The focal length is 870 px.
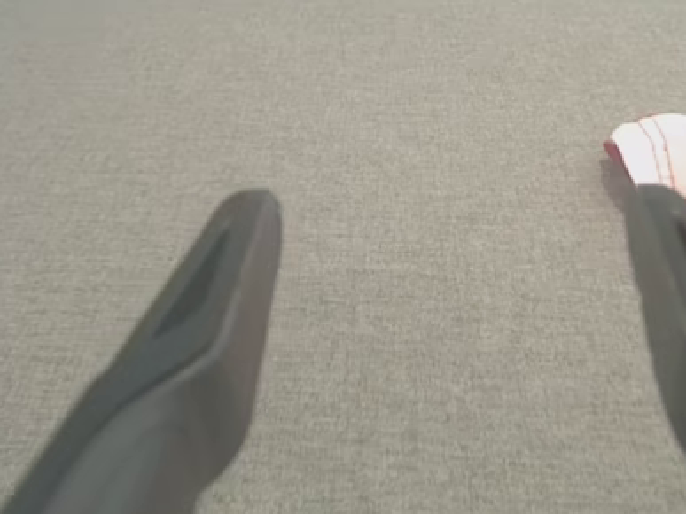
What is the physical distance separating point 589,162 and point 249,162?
12.1 centimetres

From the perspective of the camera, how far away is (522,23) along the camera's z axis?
15.80 inches

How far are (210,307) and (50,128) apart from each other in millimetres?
268

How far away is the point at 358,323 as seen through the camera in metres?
0.260

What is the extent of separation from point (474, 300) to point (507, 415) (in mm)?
39

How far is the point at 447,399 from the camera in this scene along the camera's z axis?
0.242 metres

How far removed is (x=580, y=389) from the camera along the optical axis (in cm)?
24.2

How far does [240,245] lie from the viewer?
0.322 feet

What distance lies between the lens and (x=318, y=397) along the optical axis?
245mm

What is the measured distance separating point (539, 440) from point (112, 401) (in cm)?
16.9

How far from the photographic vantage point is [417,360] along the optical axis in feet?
0.824

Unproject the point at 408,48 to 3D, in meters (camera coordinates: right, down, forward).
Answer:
(0.028, -0.091, 0.383)

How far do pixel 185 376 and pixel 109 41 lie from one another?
1.114 ft

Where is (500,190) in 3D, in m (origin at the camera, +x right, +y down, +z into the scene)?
(0.054, -0.022, 0.301)

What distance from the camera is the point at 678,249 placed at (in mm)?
89

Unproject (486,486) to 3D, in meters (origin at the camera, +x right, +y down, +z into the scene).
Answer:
(0.035, 0.055, 0.225)

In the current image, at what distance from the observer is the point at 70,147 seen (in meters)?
0.326

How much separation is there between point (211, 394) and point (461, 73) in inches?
11.60
